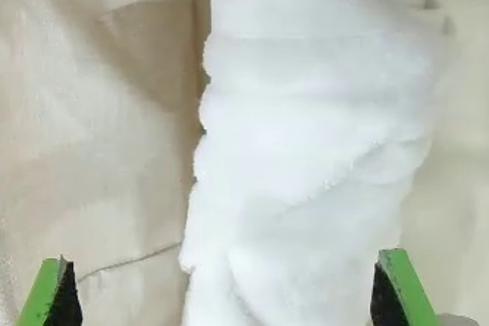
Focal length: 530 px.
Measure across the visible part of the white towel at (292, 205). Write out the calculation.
Real size ~ 7.5 cm
Opposite edges: (189, 194), (399, 218)
Apparent size = sqrt((399 - 189)**2 + (218 - 194)**2) = 211 px
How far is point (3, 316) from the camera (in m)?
0.177
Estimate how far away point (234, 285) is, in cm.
18.4
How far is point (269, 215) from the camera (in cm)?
17.0
